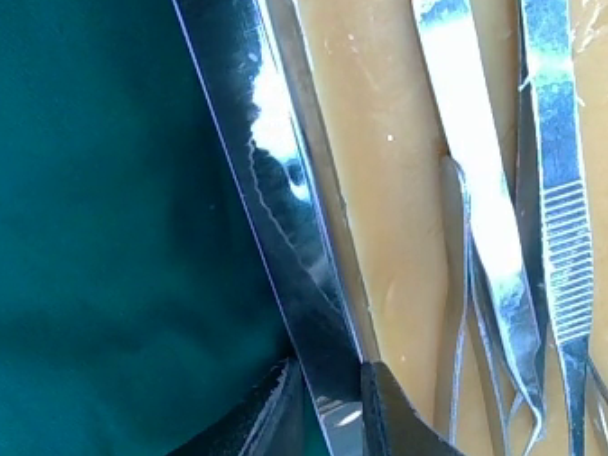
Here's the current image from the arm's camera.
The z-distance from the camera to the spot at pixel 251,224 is 13.3cm.
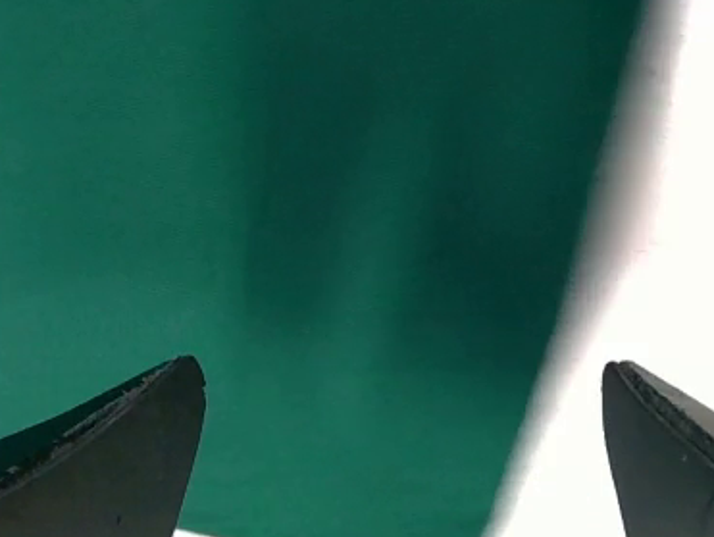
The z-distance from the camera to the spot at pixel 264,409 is 21.5cm.
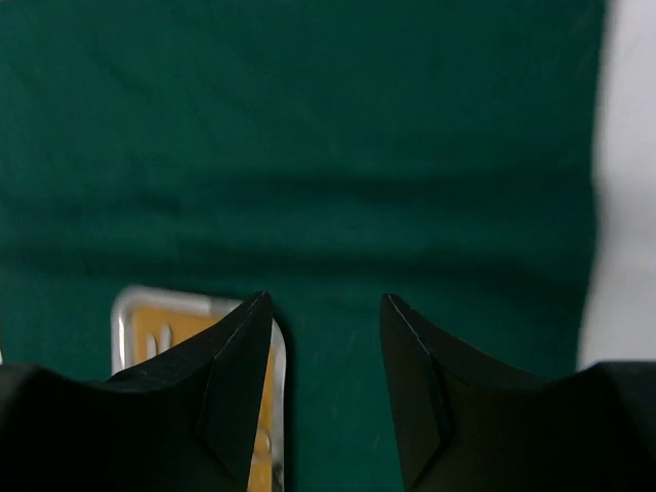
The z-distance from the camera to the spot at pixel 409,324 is 10.6cm.
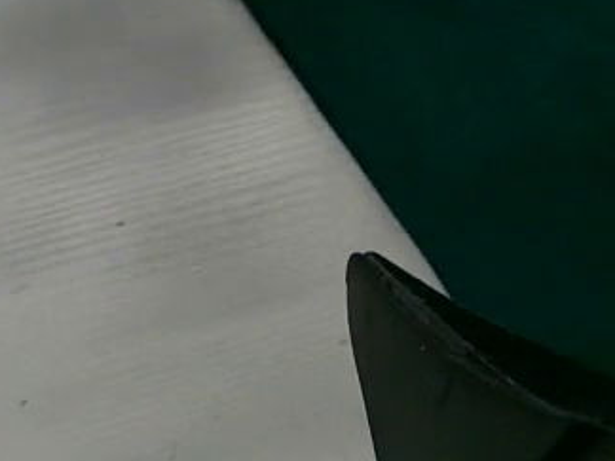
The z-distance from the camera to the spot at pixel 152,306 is 24.4cm.
